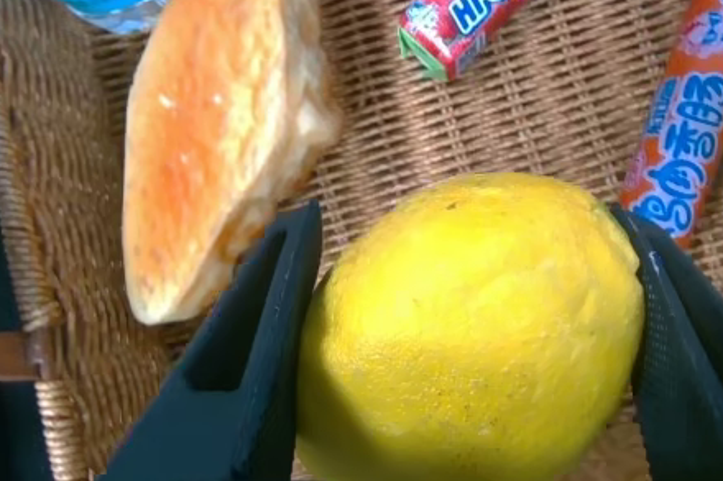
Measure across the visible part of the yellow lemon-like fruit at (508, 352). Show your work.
Real size ≈ 6.4 cm
Edge pixels: (301, 352), (635, 352)
Size in the image = 635 − 301 = 334 px
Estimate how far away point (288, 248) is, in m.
0.109
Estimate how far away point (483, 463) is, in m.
0.095
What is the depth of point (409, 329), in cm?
9.1
